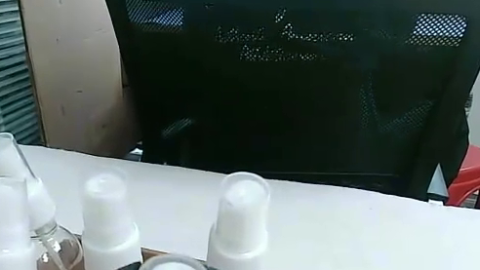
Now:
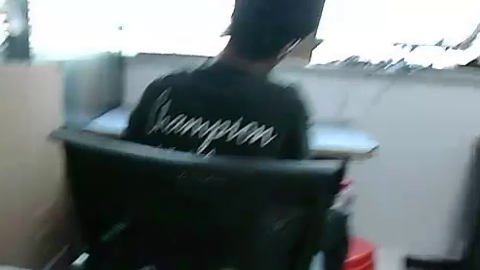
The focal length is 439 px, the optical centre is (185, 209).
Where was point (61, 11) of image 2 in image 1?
out of view
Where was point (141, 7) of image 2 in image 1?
out of view
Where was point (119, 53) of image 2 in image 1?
out of view
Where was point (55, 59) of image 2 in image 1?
out of view
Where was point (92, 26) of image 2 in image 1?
out of view
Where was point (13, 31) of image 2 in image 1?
out of view
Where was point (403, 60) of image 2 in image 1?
out of view
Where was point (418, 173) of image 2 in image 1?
out of view
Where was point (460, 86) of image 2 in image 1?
out of view
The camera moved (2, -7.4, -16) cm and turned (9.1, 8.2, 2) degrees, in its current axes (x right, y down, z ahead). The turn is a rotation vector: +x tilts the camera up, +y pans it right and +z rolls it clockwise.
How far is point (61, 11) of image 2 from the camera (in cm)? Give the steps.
Same point in image 1: out of view, so can't triangulate
Depth ≈ 146.3 cm
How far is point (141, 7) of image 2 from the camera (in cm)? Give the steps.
Same point in image 1: out of view, so can't triangulate
Depth ≈ 195.3 cm
